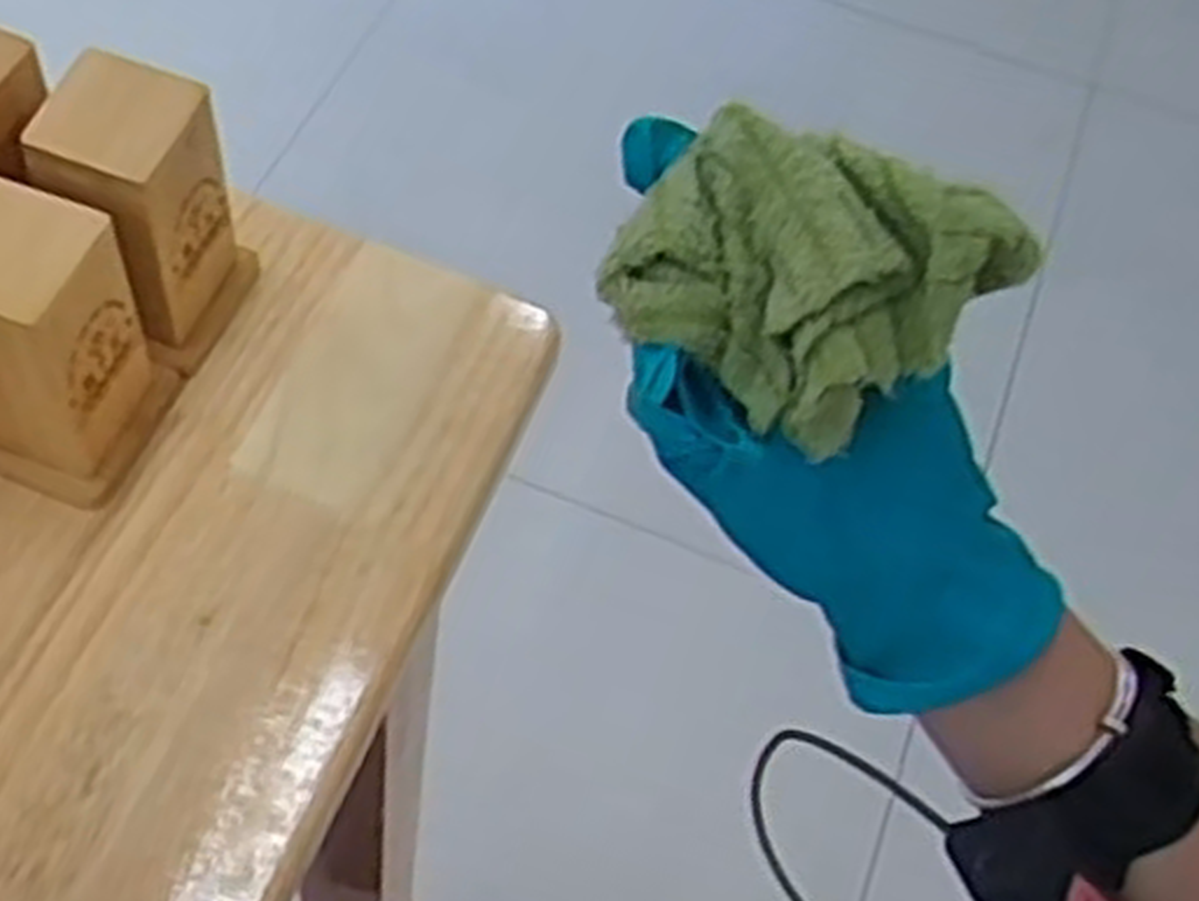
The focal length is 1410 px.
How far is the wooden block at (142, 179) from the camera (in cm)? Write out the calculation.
Opposite edges: (67, 70), (230, 276)
Actual span ~ 8.3 cm
Apparent span = sqrt((230 - 67)**2 + (276 - 70)**2) = 263 px
Depth = focal length * actual span / apparent span = 1410 * 8.3 / 263 = 44.5 cm
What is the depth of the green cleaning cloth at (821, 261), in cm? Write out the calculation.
Opposite edges: (665, 158), (949, 361)
Actual span ~ 8.3 cm
Apparent span = sqrt((949 - 665)**2 + (361 - 158)**2) = 349 px
Depth = focal length * actual span / apparent span = 1410 * 8.3 / 349 = 33.5 cm
